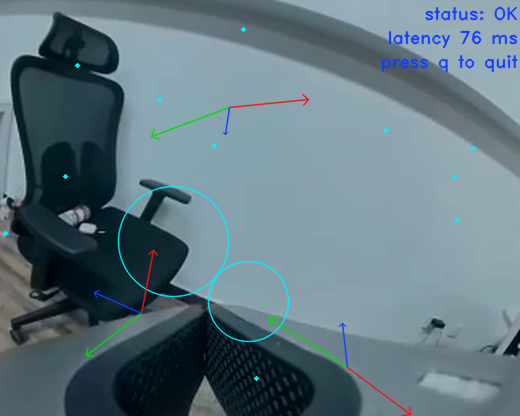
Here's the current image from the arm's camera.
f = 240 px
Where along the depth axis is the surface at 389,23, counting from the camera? 29.7 inches.
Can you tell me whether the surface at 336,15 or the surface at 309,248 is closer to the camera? The surface at 336,15.
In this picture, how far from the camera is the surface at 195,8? 33.6 inches.
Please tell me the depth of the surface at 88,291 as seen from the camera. 21.7 inches.
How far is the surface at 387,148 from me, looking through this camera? 40.7 inches.
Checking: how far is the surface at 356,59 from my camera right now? 36.6 inches.
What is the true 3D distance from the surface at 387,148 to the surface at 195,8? 41.8 inches.
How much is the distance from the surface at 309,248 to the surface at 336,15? 38.9 inches.
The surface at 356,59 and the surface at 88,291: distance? 51.0 inches.
